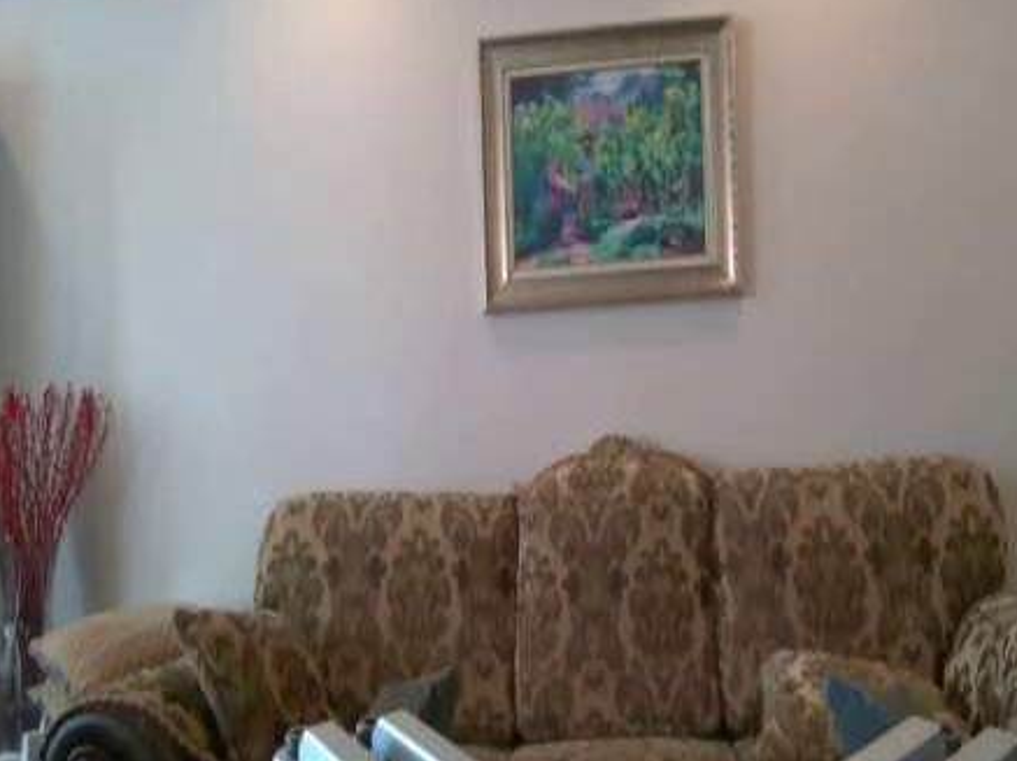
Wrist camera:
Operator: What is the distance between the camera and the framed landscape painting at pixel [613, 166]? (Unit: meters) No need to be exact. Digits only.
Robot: 2.33
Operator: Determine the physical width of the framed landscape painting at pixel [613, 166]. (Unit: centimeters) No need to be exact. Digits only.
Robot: 78
